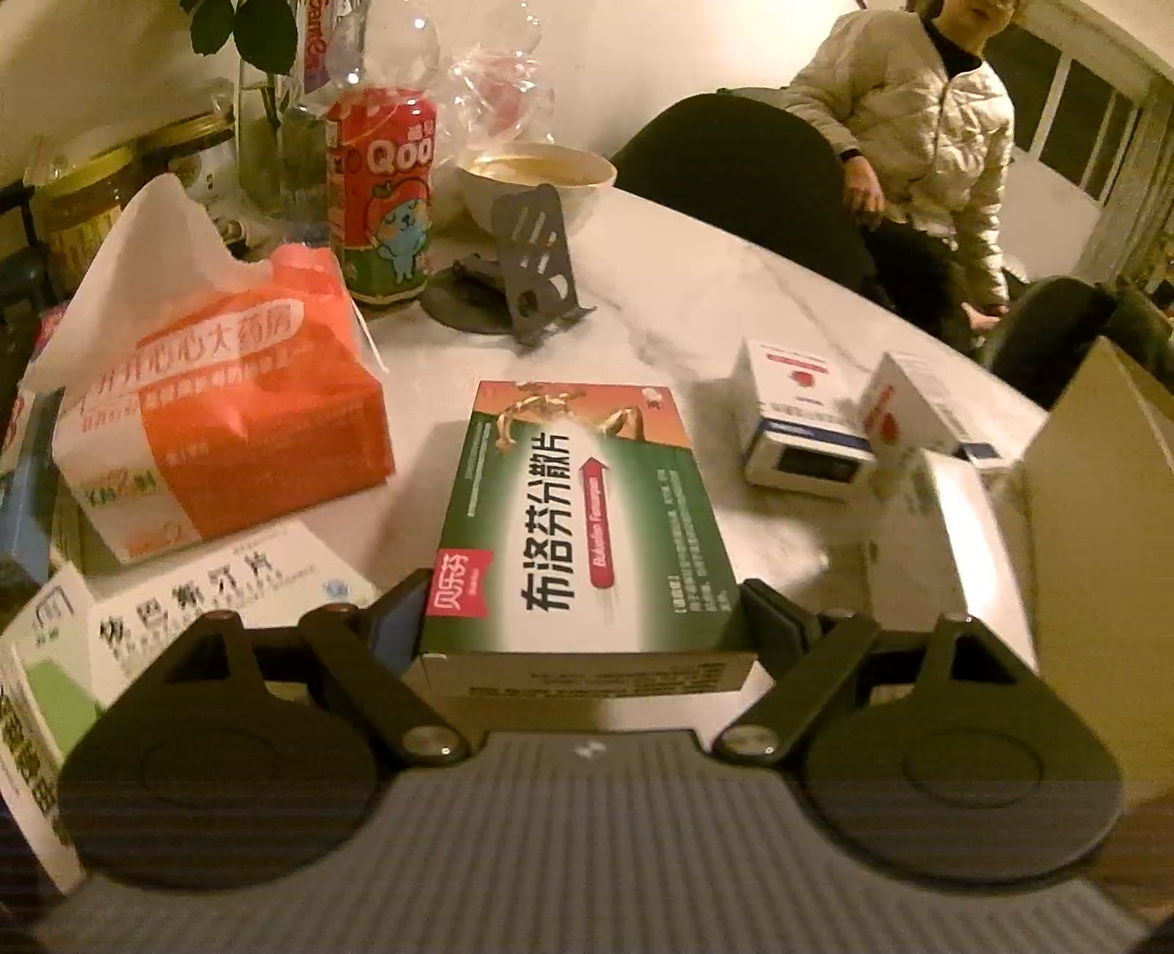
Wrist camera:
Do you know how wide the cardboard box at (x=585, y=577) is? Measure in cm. Approximately 7.5 cm
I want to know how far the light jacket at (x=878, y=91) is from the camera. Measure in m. Approximately 0.743 m
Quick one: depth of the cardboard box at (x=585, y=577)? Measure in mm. Approximately 133 mm
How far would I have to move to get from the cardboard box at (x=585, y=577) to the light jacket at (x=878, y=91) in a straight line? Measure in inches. Approximately 42.6 in
